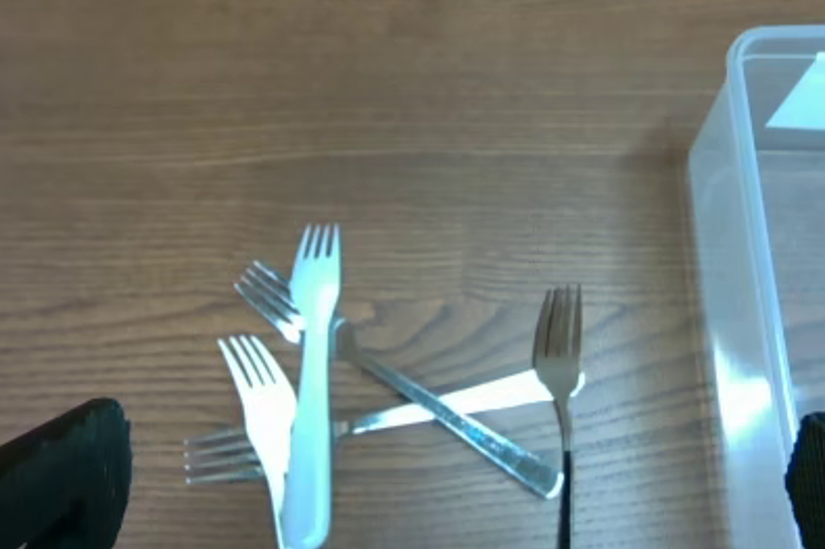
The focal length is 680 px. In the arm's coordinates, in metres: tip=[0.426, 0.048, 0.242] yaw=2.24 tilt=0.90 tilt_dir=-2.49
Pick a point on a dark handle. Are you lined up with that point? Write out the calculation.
Dark handle: pixel (567, 497)
Where the gripper would land if it went straight down: (446, 494)
Gap right in the picture ≈ 0.057 m
Gap up in the picture ≈ -0.002 m
Picture right, in the arm's axes = (cos(yaw), sin(yaw)) = (cos(2.24), sin(2.24)) = (-0.620, 0.784)
Picture up, in the arm's axes = (-sin(yaw), cos(yaw)) = (-0.784, -0.620)
Move = gap right * picture right + gap up * picture up = 0.057 * (-0.620, 0.784) + (-0.002) * (-0.784, -0.620) = (-0.034, 0.046) m
Target = tip + move = (0.426, 0.048) + (-0.034, 0.046) = (0.392, 0.094) m
Distance to move = sqrt((-0.034)^2 + 0.046^2) = 0.057 m
Lined up (within 0.02 m)? 0.057 >= 0.02, so no
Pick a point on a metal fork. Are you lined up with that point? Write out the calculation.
Metal fork: pixel (556, 351)
Where the gripper would land if it went straight down: (446, 494)
Gap right in the picture ≈ 0.055 m
Gap up in the picture ≈ 0.068 m
Picture right, in the arm's axes = (cos(yaw), sin(yaw)) = (cos(2.24), sin(2.24)) = (-0.620, 0.784)
Picture up, in the arm's axes = (-sin(yaw), cos(yaw)) = (-0.784, -0.620)
Move = gap right * picture right + gap up * picture up = 0.055 * (-0.620, 0.784) + 0.068 * (-0.784, -0.620) = (-0.087, 0.001) m
Target = tip + move = (0.426, 0.048) + (-0.087, 0.001) = (0.339, 0.049) m
Distance to move = sqrt((-0.087)^2 + 0.001^2) = 0.087 m
Lined up (within 0.02 m)? 0.087 >= 0.02, so no
